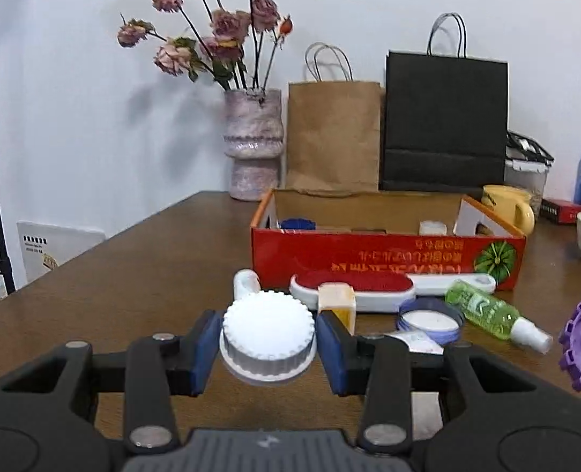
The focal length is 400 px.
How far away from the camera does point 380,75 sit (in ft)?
2.697

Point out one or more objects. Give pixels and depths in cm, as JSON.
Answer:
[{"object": "white ribbed cap", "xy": [269, 338], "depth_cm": 13.2}]

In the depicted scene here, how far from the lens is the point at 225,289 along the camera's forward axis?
17.66 inches

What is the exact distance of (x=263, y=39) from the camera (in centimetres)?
84.6

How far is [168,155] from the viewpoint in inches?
38.95

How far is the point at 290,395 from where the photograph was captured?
281 millimetres

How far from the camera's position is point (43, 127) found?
1052 millimetres

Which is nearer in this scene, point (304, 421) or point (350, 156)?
point (304, 421)

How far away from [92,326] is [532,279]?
537 millimetres

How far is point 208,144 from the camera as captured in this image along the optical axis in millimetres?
959

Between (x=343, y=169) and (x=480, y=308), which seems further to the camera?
(x=343, y=169)

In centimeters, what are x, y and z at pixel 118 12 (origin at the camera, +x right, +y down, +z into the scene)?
(-46.2, -60.8, 89.1)

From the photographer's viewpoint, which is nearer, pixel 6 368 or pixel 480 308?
pixel 6 368

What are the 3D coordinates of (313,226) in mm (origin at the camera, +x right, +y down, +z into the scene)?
(36, -15, 625)

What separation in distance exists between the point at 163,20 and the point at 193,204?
19.68 inches

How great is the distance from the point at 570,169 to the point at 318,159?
0.618 m

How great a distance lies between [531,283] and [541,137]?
0.505 m

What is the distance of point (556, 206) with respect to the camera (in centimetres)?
72.7
